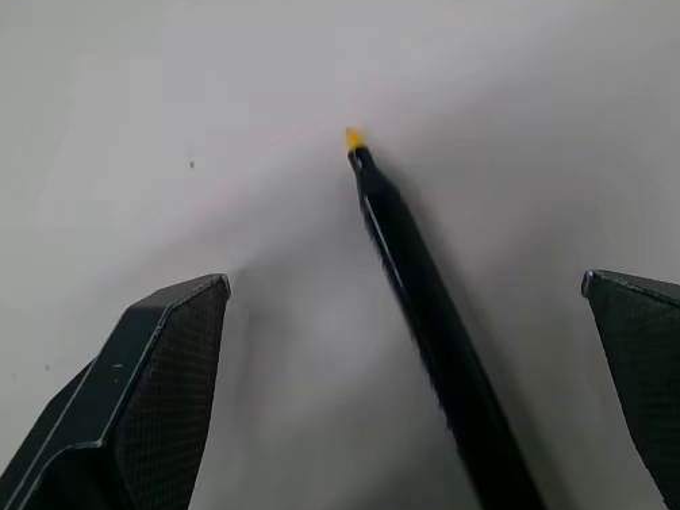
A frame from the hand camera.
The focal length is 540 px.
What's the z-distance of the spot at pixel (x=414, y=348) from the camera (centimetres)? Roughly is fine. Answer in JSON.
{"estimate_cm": 11}

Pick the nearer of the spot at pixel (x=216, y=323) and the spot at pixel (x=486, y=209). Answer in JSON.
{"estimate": "spot at pixel (x=216, y=323)"}

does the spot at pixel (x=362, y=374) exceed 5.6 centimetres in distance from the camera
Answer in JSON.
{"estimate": true}

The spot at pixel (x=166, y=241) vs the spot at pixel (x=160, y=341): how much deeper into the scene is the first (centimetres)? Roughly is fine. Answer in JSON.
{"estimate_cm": 5}

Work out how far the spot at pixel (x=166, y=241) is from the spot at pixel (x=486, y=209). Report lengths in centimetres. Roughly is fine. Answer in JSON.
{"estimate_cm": 7}

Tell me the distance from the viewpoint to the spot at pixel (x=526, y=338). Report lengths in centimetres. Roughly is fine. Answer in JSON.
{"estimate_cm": 11}

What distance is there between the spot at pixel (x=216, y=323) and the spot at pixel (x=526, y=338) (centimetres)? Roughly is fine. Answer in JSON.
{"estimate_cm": 6}

